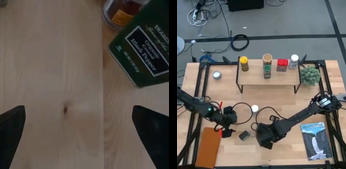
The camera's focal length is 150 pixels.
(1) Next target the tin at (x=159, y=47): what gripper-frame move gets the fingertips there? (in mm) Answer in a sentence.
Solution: I can touch the tin at (x=159, y=47) with my fingertips by moving 58 mm right, 44 mm up and 17 mm forward.
